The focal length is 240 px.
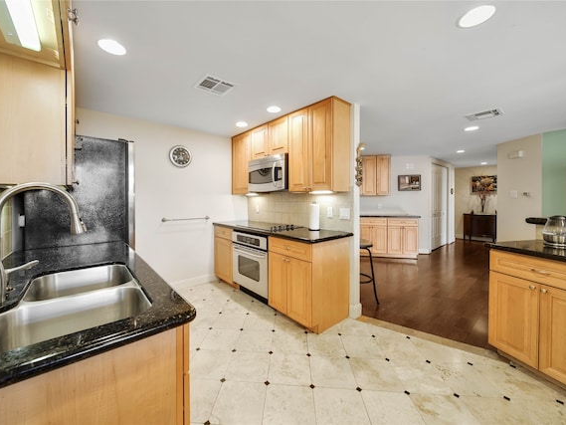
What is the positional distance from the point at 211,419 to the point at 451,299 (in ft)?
10.2

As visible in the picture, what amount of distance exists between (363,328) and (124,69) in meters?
3.09

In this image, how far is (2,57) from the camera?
1.06 metres

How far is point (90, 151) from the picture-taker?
7.00ft

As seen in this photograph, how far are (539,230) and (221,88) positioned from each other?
351 centimetres

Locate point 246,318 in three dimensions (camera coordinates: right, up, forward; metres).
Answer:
(-0.40, -1.12, 2.55)

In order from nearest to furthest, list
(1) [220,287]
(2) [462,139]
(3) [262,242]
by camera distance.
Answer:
(3) [262,242] → (1) [220,287] → (2) [462,139]

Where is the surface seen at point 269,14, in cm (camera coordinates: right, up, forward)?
(-8, 112, 136)

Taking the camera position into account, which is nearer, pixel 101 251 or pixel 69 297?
pixel 69 297

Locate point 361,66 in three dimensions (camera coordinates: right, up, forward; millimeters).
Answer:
(600, 1131, 1890)

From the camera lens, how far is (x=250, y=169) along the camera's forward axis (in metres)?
3.33

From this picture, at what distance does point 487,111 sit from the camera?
2.94 meters

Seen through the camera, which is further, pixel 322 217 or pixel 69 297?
pixel 322 217

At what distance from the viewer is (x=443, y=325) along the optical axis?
2.48 meters

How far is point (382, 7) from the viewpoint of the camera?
133 centimetres

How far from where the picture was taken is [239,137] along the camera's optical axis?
3.65 meters

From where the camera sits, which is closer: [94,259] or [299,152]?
[94,259]

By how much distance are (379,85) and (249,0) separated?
1.42 m

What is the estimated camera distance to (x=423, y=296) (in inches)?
128

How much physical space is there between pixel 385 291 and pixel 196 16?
3.57 meters

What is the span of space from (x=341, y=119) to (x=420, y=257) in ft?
14.2

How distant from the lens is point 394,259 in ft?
17.5

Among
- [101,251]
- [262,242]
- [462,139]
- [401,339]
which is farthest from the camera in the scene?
[462,139]
